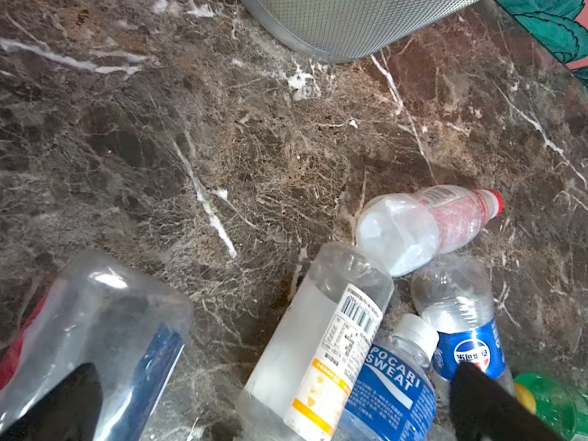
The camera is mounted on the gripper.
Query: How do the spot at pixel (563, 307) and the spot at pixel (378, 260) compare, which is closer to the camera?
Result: the spot at pixel (378, 260)
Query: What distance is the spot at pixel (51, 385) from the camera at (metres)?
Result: 0.141 m
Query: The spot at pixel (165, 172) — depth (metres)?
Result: 0.224 m
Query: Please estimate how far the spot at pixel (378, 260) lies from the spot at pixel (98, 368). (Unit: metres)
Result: 0.191 m
